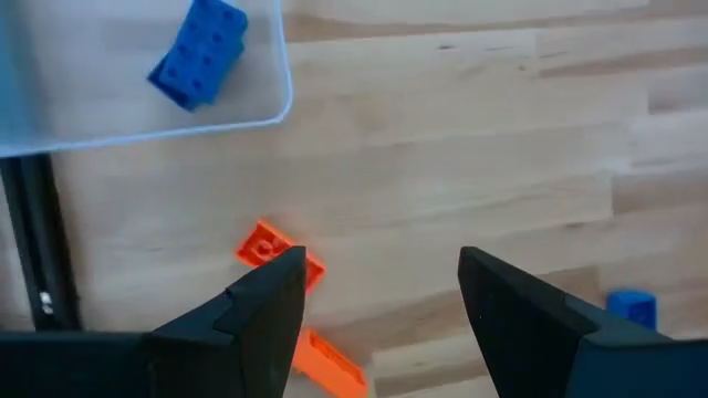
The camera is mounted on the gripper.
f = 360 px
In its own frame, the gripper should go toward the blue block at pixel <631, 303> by 0.241 metres right and 0.143 metres down.
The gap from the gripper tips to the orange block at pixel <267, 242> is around 0.181 metres.
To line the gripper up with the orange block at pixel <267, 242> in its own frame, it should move 0.078 metres left and 0.066 metres down.
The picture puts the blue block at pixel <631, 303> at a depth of 0.326 metres.
